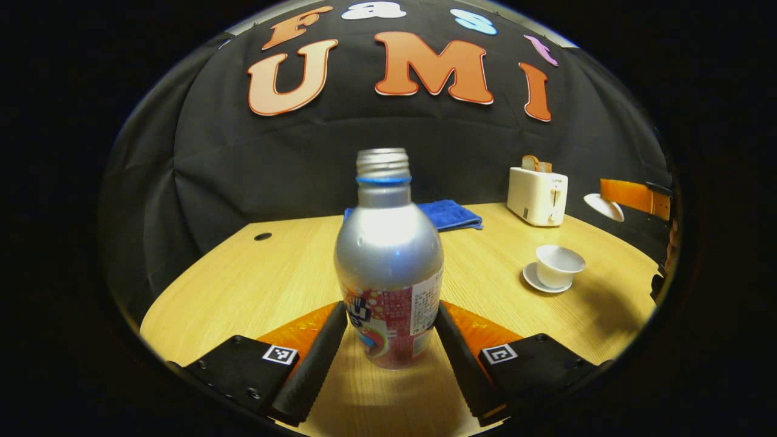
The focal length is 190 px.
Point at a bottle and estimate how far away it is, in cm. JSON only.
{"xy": [390, 244], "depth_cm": 9.1}
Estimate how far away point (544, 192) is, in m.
0.474
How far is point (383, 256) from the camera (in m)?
0.090
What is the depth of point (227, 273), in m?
0.305
